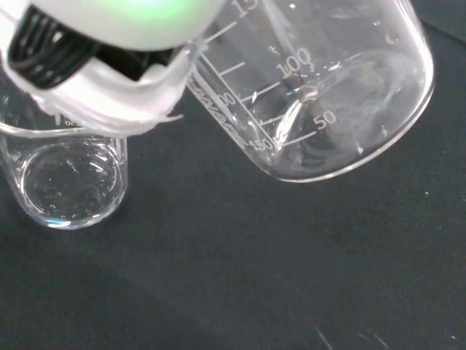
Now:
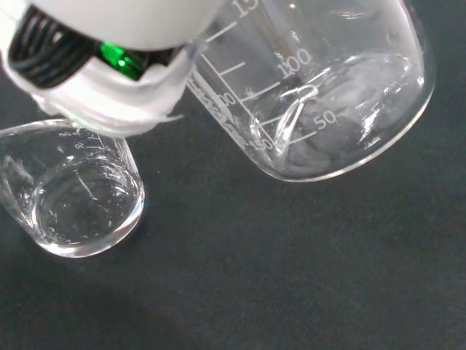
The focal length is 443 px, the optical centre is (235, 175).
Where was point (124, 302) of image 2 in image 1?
[107, 273]
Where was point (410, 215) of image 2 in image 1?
[343, 222]
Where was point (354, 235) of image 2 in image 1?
[300, 234]
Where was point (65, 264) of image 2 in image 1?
[52, 234]
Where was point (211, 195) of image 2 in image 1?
[186, 185]
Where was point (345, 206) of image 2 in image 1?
[295, 209]
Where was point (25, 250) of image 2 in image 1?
[12, 216]
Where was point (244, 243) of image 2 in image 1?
[212, 231]
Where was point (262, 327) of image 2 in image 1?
[223, 303]
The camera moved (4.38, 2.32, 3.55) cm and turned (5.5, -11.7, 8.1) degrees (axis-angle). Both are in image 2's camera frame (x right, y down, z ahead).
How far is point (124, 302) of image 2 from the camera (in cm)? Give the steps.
In image 1: (107, 273)
Lens distortion: small
Without the rotation = (107, 273) rotated by (-5.5, 11.7, -8.1) degrees = (216, 325)
Disparity in x = 216 - 124 = 92 px
Pixels from centre = 216 - 235 = -19 px
Depth = (focal length · move right - pixels from centre · move ahead) / disparity = (443 · 4.38 - (-19) · 3.55) / 92 = (1940.34 - (-67.45)) / 92 = 2007.79 / 92 = 21.8 cm
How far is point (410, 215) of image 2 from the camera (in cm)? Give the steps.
In image 1: (343, 222)
Lens distortion: small
Without the rotation = (343, 222) rotated by (-5.5, 11.7, -8.1) degrees = (457, 247)
Disparity in x = 457 - 410 = 47 px
Pixels from centre = 457 - 235 = 222 px
Depth = (focal length · move right - pixels from centre · move ahead) / disparity = (443 · 4.38 - 222 · 3.55) / 47 = (1940.34 - 788.1) / 47 = 1152.24 / 47 = 24.5 cm
